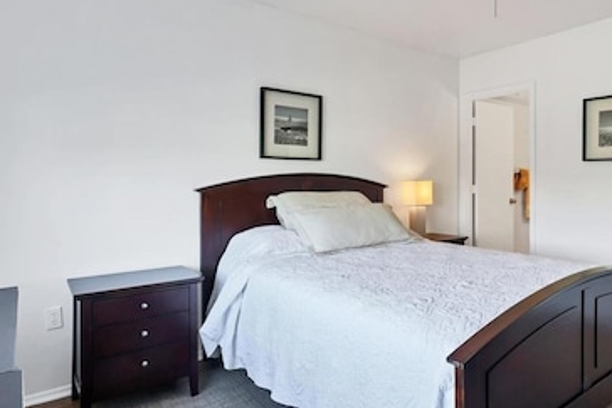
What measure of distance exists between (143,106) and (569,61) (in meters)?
3.33

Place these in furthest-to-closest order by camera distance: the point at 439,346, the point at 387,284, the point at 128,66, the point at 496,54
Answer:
the point at 496,54 > the point at 128,66 > the point at 387,284 > the point at 439,346

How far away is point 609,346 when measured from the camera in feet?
6.15

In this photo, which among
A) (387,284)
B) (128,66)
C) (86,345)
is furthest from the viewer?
(128,66)

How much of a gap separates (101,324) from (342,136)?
219 cm

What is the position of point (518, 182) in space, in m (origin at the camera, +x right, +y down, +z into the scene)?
(2.69, -0.28, 5.30)

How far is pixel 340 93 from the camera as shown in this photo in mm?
3645

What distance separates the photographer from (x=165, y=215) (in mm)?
2913

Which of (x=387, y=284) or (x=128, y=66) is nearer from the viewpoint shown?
(x=387, y=284)

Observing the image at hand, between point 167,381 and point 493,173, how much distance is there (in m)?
3.73

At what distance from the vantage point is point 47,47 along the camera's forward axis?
2567mm

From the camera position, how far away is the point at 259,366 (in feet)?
7.37

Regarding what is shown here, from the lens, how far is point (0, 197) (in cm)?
248

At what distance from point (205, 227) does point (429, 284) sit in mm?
1621

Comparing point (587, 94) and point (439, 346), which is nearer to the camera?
point (439, 346)

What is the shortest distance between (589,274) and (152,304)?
2.13 metres

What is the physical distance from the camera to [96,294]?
2.30 m

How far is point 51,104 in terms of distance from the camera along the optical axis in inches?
102

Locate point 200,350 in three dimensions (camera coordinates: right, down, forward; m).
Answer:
(-0.64, 0.92, 2.93)

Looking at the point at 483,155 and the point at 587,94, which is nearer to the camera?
the point at 587,94

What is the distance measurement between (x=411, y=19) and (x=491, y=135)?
1.82 meters

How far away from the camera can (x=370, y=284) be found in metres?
1.96

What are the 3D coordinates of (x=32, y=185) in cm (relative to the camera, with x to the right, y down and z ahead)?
(-142, -10, 255)
